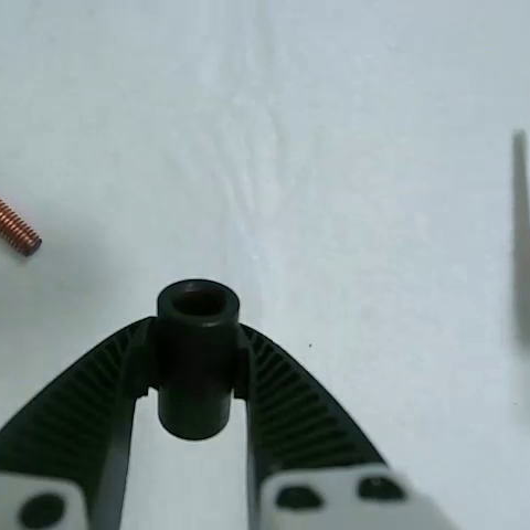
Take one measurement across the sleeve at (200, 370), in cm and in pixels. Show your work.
Physical size ≈ 4.1 cm
Edge pixels: (200, 279), (200, 440)
Apparent size = 440 - 279 = 161 px
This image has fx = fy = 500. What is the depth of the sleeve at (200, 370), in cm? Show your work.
Distance = focal length × physical size / apparent size = 500 × 4.1 / 161 = 12.7 cm
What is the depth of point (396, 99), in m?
0.20
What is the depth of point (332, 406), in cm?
9.9
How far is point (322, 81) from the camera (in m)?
0.20
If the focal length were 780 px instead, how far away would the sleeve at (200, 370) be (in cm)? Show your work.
Distance = focal length × physical size / apparent size = 780 × 4.1 / 161 = 19.9 cm
